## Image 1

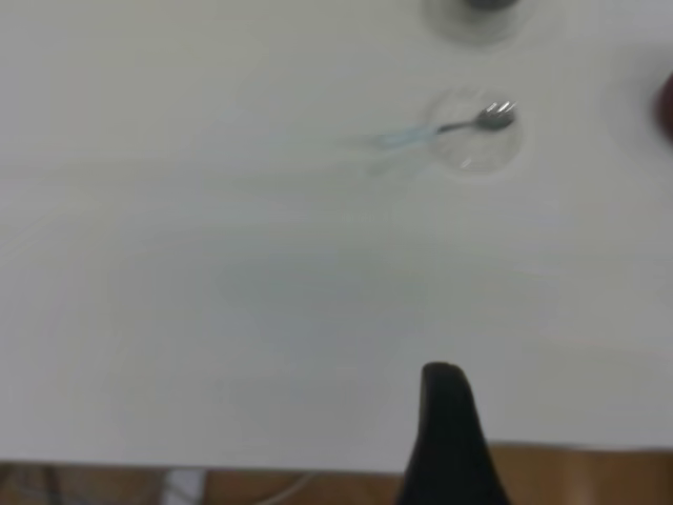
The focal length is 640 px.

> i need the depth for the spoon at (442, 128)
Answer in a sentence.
The spoon at (442, 128) sits 57.7 centimeters from the camera.
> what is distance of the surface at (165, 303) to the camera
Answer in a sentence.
The distance from the camera to the surface at (165, 303) comes out to 49.8 centimeters.
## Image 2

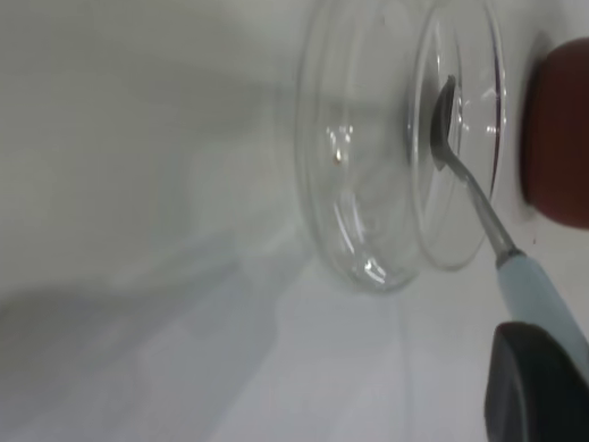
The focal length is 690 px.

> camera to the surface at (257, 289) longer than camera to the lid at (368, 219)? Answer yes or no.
no
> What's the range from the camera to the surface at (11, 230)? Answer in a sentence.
From the viewpoint of this photo, the surface at (11, 230) is 9.9 centimeters away.
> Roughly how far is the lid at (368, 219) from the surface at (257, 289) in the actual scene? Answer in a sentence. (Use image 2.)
The estimated distance from the surface at (257, 289) to the lid at (368, 219) is 5.4 centimeters.
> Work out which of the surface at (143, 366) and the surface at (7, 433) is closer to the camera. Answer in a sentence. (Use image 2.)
Between the surface at (143, 366) and the surface at (7, 433), the one closer to the camera is the surface at (7, 433).
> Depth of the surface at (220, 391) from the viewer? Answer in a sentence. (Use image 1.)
The range from the camera to the surface at (220, 391) is 47.1 centimeters.
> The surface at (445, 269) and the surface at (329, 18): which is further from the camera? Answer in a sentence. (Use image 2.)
Measured from the camera, the farther of the surface at (445, 269) and the surface at (329, 18) is the surface at (445, 269).
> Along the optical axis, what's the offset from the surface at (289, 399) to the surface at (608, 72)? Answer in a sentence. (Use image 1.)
Behind the surface at (289, 399), at a greater camera distance, sits the surface at (608, 72), by 14.2 centimeters.
